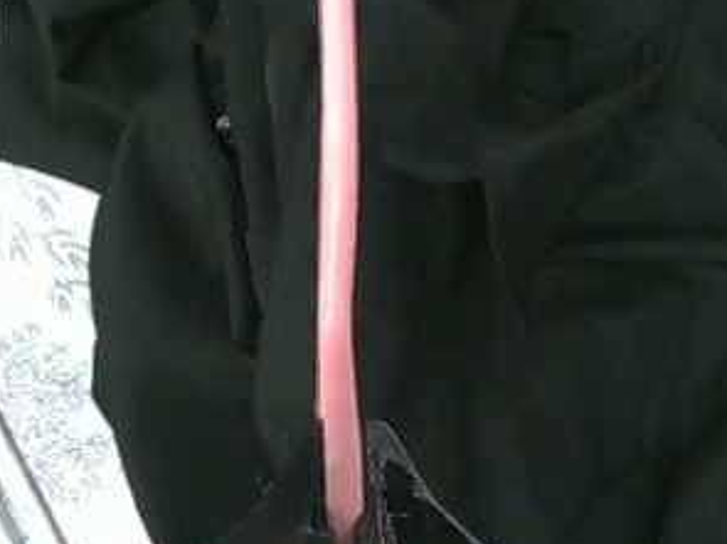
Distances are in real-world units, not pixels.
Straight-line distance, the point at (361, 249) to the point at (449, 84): 6.1 cm.
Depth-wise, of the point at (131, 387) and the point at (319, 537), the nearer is the point at (319, 537).
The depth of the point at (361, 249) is 32.4 cm.
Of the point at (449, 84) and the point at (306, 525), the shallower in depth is the point at (306, 525).
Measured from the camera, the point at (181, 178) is 36.9 cm away.
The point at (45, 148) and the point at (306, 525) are 34.2 cm apart.
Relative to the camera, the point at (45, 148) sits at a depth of 40.4 cm.
